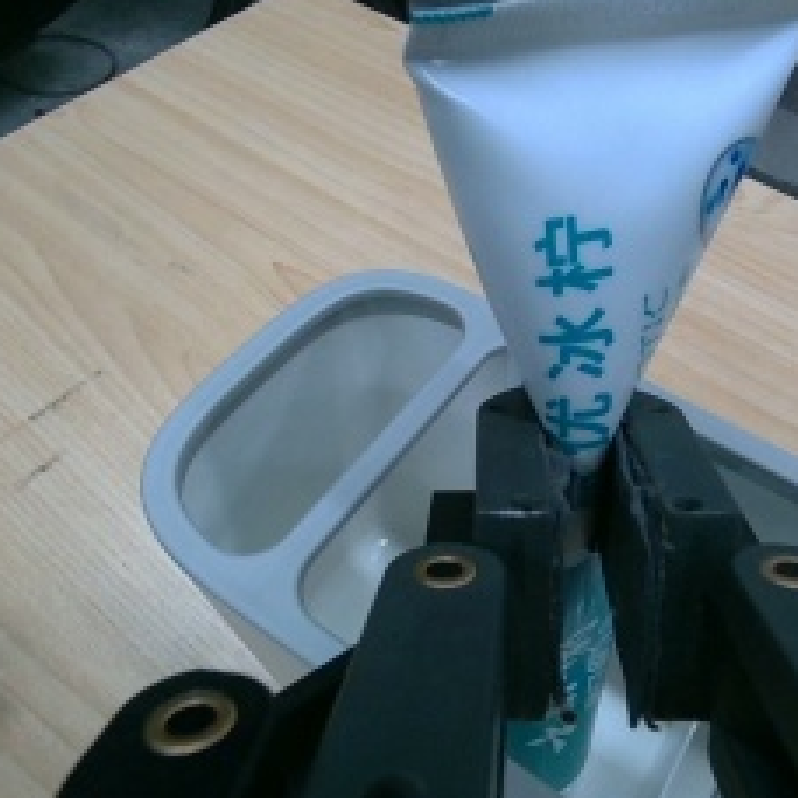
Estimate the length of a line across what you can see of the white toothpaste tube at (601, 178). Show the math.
True size ≈ 3.2 cm
Edge pixels: (422, 94), (713, 231)
Size in the image = √((713 - 422)² + (231 - 94)²) = 322 px
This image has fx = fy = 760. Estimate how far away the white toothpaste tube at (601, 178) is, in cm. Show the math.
Distance from the camera = focal length · true size / size in the image = 760 · 3.2 / 322 = 7.6 cm
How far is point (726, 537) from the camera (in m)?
0.076
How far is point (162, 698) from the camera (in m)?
0.058
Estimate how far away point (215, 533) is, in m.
0.142
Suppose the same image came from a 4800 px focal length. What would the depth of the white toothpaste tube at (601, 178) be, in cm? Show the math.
Distance from the camera = focal length · true size / size in the image = 4800 · 3.2 / 322 = 47.7 cm
